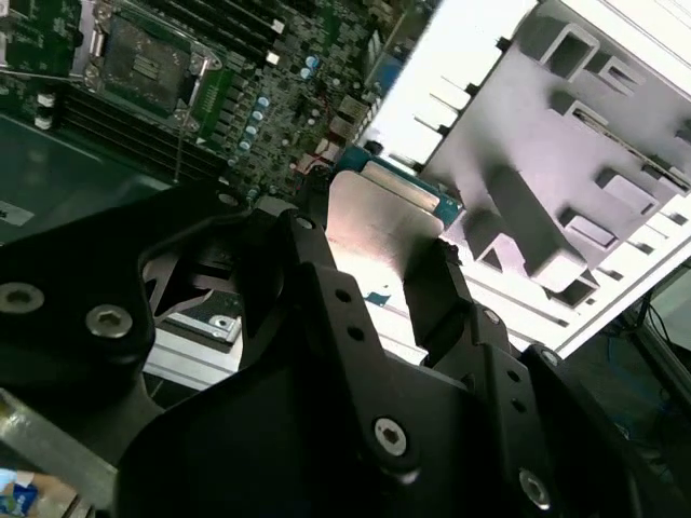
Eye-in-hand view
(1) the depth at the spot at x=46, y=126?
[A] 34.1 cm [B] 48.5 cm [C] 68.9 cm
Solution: [A]
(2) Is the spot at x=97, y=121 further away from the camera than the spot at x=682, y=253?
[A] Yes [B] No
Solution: [B]
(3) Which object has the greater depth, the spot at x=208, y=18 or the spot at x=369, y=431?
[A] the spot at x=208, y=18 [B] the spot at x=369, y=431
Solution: [A]
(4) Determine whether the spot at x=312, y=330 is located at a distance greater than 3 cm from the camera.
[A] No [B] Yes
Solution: [B]
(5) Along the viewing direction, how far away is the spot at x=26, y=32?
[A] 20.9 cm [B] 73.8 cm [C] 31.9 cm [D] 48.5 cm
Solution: [C]
